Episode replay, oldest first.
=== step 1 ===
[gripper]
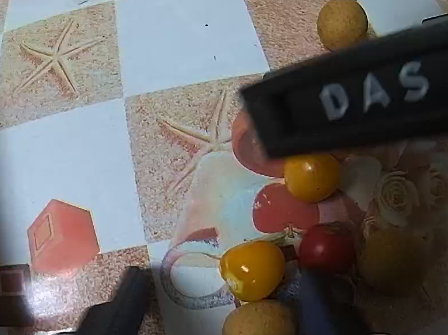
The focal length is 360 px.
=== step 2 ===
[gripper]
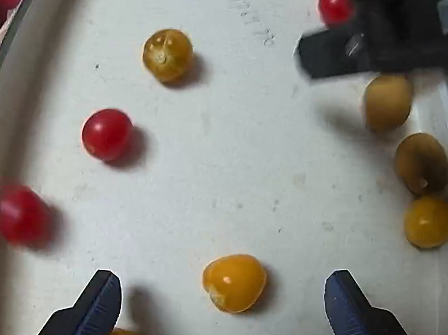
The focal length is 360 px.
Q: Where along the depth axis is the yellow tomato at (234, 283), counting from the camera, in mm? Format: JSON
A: {"answer_mm": 120}
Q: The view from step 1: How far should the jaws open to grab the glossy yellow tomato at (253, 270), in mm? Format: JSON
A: {"answer_mm": 21}
